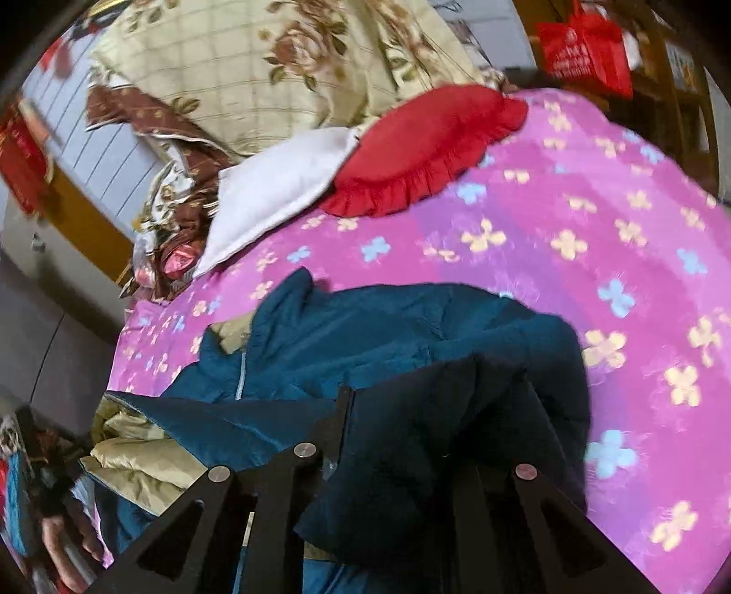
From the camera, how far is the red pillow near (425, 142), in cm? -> Roughly 34.5 cm.
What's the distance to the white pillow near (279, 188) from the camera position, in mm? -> Roughly 473 mm.
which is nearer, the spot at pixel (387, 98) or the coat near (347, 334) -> The coat near (347, 334).
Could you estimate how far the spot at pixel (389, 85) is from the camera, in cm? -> Roughly 54.6 cm.
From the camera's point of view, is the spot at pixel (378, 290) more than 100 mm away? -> Yes.
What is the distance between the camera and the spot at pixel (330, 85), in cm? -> Roughly 52.4 cm.
